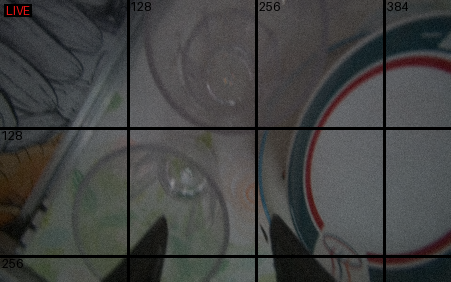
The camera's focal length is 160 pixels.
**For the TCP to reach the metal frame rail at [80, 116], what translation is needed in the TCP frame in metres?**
left: 0.188 meters, up: 0.012 meters, forward: 0.145 meters

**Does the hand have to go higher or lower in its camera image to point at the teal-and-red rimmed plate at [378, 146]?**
up

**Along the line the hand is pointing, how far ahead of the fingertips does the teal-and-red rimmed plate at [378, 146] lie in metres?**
0.058 meters

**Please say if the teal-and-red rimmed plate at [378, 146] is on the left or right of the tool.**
right

